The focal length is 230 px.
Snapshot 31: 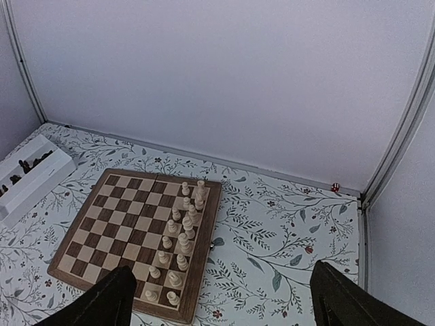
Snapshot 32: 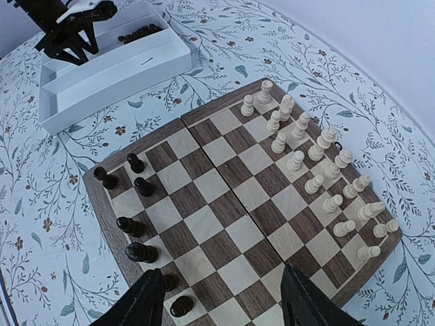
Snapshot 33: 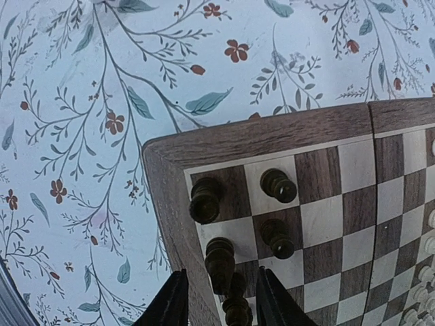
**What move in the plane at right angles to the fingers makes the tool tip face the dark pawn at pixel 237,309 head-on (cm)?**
Right: 0.9 cm; down: 3.1 cm

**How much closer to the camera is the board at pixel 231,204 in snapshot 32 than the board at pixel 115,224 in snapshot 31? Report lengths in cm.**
17.0 cm

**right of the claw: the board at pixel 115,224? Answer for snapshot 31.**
No

